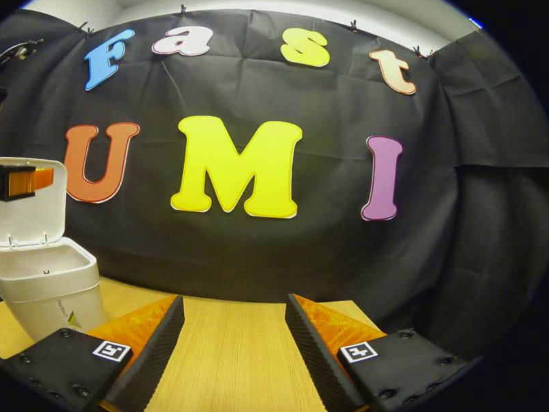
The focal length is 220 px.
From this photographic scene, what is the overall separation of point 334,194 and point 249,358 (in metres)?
0.53

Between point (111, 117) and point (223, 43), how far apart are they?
518mm

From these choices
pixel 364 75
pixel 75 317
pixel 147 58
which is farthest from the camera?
pixel 364 75

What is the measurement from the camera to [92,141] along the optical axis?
0.51 meters

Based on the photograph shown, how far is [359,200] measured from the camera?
0.63 m

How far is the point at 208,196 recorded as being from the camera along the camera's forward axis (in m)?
0.57

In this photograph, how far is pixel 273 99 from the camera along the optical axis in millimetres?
598

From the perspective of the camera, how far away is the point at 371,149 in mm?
631

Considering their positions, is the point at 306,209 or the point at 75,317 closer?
the point at 75,317

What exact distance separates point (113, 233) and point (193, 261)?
0.909ft

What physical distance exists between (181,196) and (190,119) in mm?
265

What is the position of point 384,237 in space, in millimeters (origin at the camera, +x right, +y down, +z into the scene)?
(375, 118, 660)

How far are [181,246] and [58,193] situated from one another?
37.6 cm

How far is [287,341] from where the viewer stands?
451 millimetres

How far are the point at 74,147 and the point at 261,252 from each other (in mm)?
768

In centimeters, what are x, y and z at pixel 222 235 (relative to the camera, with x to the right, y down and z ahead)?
(-14.1, 9.3, 58.0)

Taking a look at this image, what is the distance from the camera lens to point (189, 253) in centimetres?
57.6

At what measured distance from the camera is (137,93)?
531 mm

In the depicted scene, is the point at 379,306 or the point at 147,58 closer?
the point at 147,58

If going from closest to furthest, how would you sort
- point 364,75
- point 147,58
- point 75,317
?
point 75,317
point 147,58
point 364,75

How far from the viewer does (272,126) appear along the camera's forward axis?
0.59m

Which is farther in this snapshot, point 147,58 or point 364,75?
point 364,75

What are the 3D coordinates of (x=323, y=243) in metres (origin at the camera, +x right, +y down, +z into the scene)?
(0.148, 0.125, 0.627)
